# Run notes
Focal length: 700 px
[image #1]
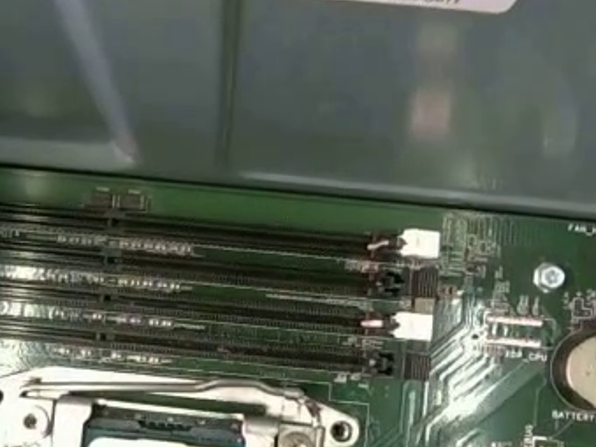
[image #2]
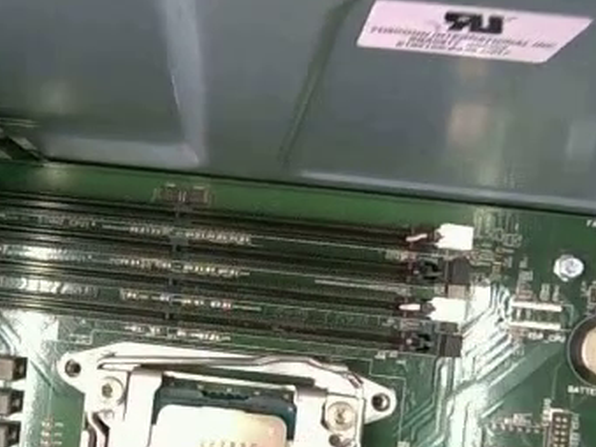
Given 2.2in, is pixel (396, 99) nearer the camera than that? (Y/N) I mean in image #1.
N.
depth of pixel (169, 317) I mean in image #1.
About 7.2in.
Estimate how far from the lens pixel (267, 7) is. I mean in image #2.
About 4.3in.
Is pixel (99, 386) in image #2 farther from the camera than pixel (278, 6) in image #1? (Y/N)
Y.
